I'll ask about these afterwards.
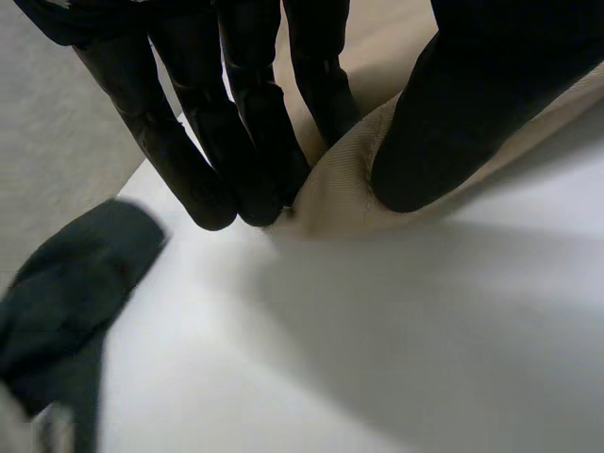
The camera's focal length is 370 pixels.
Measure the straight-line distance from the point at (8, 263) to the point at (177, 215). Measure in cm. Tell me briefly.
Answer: About 30.6 centimetres apart.
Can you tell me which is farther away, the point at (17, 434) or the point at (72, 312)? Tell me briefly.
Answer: The point at (72, 312) lies farther out.
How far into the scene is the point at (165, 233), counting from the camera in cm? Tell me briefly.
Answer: Approximately 27.3 centimetres.
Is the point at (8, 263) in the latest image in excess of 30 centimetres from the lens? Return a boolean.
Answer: True
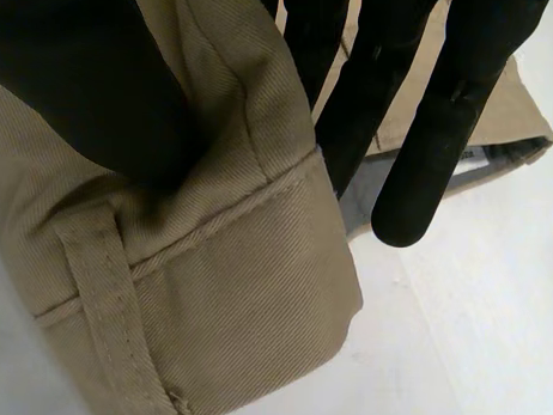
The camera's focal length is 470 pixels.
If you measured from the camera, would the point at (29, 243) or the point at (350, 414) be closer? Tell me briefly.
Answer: Going with the point at (29, 243).
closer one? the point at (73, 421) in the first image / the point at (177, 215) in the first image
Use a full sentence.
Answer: That would be the point at (73, 421) in the first image.
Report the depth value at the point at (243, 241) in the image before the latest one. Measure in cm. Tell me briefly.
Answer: It's 20.7 centimetres away.
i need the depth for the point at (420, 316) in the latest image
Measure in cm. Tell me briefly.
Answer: That's 21.6 centimetres.
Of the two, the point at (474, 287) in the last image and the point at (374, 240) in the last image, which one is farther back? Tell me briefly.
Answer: The point at (474, 287) in the last image, by depth.
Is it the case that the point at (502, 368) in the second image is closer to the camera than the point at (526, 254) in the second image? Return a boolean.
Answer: True
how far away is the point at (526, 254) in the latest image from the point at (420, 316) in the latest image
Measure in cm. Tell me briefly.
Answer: That's roughly 12.2 centimetres.
